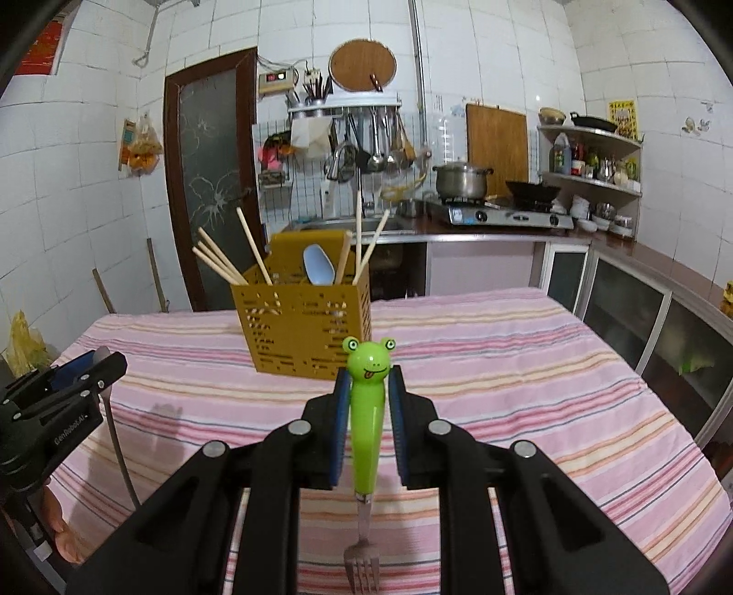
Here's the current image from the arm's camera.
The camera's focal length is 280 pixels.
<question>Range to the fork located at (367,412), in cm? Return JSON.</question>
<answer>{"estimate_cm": 11.1}</answer>
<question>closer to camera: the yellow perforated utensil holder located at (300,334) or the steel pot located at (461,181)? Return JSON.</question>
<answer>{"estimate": "yellow perforated utensil holder"}</answer>
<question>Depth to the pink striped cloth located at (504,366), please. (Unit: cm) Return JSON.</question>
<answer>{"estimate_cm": 32.6}</answer>
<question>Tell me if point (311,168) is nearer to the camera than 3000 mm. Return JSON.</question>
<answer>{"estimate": true}</answer>
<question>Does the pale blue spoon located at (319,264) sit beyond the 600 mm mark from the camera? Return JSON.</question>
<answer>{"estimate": false}</answer>
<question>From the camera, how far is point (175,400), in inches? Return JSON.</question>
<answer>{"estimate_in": 11.3}</answer>
